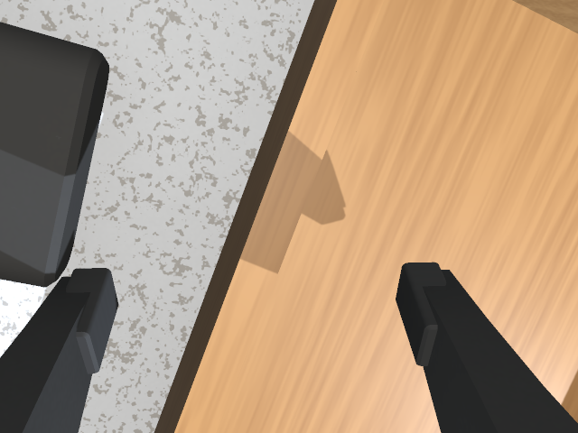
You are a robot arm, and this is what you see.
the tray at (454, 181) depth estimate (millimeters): 104
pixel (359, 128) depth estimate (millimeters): 97
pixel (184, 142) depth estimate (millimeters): 94
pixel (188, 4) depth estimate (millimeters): 90
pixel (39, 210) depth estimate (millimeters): 75
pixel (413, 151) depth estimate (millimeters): 101
